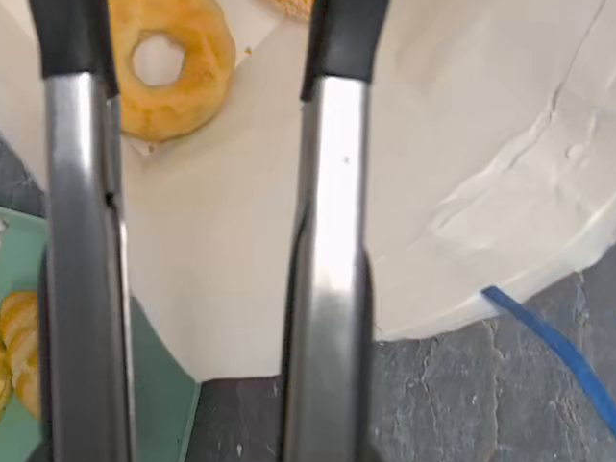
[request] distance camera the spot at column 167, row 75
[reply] About 401 mm from the camera.
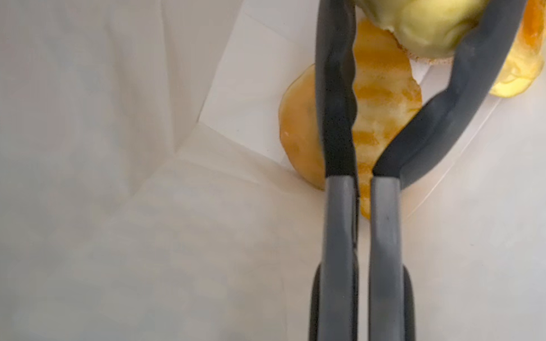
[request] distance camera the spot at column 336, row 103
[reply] About 99 mm from the camera.
